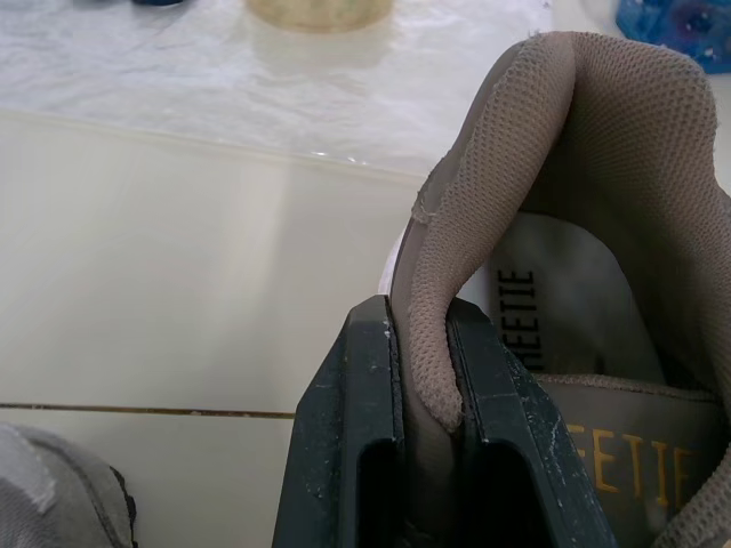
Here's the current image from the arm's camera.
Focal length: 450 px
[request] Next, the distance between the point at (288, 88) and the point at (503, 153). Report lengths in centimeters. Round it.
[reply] 21
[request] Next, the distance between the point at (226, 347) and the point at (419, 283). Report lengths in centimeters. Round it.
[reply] 11
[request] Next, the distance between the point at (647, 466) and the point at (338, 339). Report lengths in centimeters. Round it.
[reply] 6
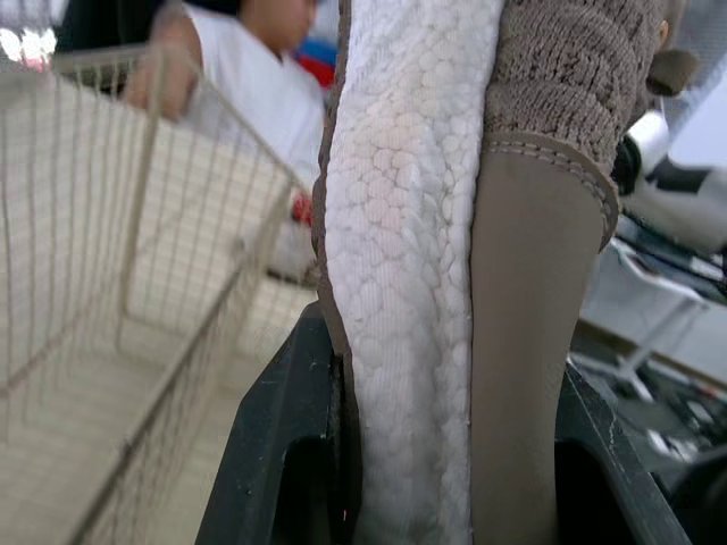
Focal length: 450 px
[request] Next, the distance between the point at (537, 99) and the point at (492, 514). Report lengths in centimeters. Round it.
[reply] 6
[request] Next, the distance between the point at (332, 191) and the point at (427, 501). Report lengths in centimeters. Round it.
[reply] 5
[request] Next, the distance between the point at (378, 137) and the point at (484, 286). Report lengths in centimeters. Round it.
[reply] 3
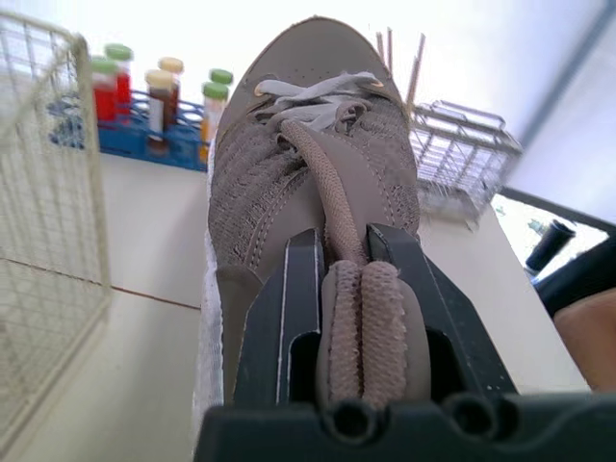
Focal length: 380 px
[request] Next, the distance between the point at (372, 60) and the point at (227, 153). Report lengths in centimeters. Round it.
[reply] 10
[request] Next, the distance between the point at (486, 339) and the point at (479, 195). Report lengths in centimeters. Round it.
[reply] 52
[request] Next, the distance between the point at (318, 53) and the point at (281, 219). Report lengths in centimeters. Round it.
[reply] 13
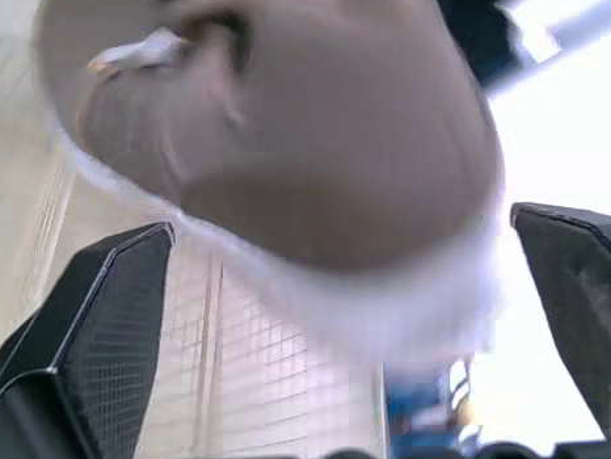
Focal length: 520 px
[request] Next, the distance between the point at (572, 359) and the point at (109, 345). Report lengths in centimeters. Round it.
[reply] 7
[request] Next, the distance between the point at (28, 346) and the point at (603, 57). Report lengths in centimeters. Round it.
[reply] 119
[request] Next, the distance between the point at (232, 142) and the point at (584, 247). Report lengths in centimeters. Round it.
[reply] 9
